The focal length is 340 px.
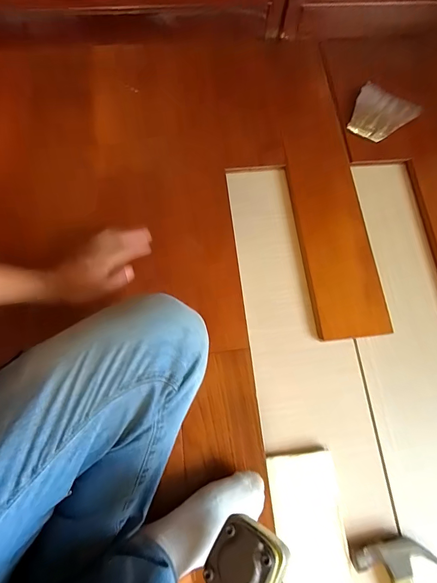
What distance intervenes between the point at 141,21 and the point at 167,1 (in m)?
0.064

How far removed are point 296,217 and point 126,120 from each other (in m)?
0.388

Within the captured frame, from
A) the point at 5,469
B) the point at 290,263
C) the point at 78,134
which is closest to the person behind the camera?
the point at 5,469

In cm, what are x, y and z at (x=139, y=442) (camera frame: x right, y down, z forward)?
(-8.7, 16.5, 37.7)

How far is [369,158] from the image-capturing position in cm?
67.6

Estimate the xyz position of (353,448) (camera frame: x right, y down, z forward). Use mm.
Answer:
(214, 248, 541)

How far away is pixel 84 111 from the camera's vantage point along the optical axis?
70.5cm

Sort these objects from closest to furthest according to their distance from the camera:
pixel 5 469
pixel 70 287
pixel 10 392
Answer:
pixel 5 469
pixel 10 392
pixel 70 287

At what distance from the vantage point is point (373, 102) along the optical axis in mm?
684

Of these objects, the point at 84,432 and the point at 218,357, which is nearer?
the point at 84,432

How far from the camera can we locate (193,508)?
44.8 centimetres

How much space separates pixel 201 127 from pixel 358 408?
579mm

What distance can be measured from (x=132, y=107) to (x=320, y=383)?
62.8 cm

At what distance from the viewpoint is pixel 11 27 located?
0.663 meters

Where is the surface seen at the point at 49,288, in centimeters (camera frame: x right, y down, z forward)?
(-24.0, -0.4, 48.6)

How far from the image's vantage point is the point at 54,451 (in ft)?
1.073

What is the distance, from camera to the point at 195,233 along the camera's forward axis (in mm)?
648

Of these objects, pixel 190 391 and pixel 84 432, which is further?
pixel 190 391

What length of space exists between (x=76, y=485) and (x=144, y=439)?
9.1 centimetres

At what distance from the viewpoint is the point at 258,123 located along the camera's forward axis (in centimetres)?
66.8

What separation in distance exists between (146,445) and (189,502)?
14.5cm

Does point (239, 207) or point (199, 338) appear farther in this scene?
point (239, 207)

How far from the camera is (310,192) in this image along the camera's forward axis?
660 millimetres
